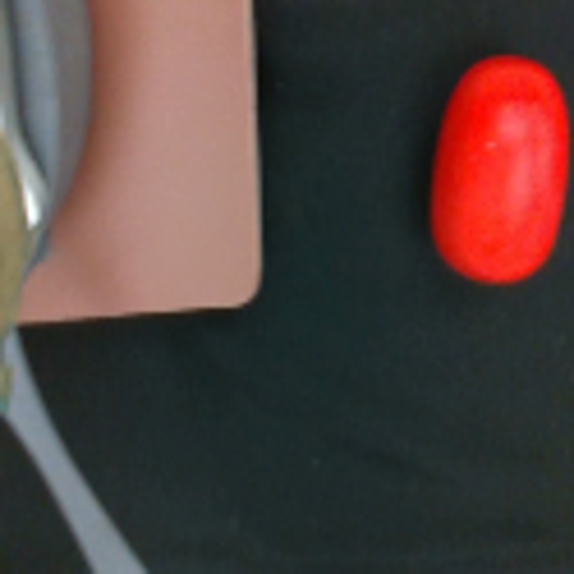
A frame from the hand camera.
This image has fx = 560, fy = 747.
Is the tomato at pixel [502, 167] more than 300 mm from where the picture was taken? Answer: No
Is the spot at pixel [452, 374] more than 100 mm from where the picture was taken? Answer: Yes
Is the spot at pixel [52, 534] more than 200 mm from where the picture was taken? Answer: Yes
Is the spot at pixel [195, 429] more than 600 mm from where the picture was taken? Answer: No
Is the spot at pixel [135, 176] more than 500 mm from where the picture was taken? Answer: No
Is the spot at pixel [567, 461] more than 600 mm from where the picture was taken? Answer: No
